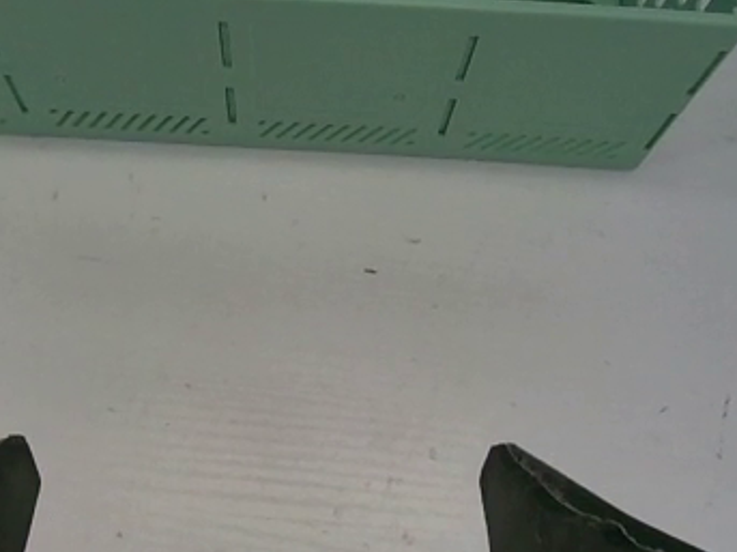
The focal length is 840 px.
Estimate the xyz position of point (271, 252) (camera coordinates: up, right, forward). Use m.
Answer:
(0.009, -0.038, 0.326)

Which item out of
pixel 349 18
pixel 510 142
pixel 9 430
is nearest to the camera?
pixel 349 18

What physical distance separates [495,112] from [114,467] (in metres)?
0.188

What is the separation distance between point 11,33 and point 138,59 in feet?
0.136

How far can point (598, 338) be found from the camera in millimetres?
327

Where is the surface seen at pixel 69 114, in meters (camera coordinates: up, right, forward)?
(0.062, -0.114, 0.321)

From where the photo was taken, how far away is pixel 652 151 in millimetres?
358

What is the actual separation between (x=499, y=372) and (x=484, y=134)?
90 mm

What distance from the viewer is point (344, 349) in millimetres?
315

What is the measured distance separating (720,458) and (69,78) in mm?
273

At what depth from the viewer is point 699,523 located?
0.304m

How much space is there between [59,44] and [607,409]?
232 millimetres

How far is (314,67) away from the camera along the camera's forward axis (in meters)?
0.294

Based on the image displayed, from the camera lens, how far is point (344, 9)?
267 mm

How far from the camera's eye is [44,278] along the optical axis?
0.314 meters

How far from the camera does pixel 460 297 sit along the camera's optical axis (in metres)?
0.327

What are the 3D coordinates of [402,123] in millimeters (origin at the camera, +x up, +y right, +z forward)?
(56, 12, 323)

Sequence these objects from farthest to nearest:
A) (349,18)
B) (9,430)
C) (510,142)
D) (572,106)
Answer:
(510,142)
(572,106)
(9,430)
(349,18)

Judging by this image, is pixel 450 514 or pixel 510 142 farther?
pixel 510 142

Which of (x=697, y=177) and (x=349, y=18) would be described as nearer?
(x=349, y=18)

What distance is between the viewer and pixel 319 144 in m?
0.338

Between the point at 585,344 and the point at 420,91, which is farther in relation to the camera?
the point at 585,344

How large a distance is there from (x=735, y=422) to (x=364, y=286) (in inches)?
5.78
